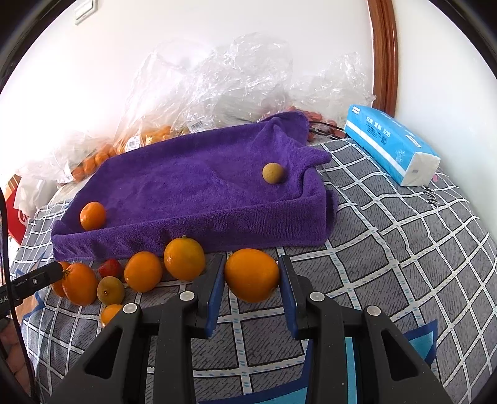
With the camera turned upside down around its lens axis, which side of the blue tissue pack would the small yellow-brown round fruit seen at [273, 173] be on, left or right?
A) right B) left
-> A
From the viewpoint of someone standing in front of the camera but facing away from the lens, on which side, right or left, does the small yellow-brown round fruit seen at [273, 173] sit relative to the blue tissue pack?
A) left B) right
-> A
